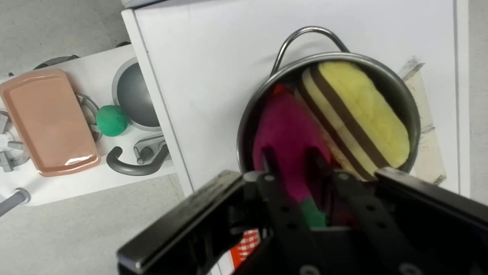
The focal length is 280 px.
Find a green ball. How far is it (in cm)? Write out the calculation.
Location: (111, 117)
Endpoints: (102, 106), (120, 134)
Apparent span = √((120 − 102)² + (134 − 106)²) = 33 px
True span ≈ 6.6 cm
Depth = focal length × true span / apparent span = 280 × 6.6 / 33 = 56.0 cm
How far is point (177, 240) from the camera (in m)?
0.086
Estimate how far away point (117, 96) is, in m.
0.610
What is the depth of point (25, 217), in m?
1.221
